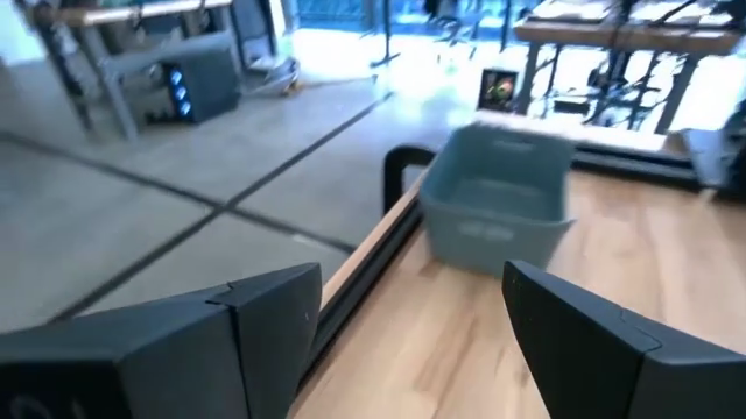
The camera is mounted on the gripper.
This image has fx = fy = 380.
claw tip to the teal bin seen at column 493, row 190 distance	414 mm.
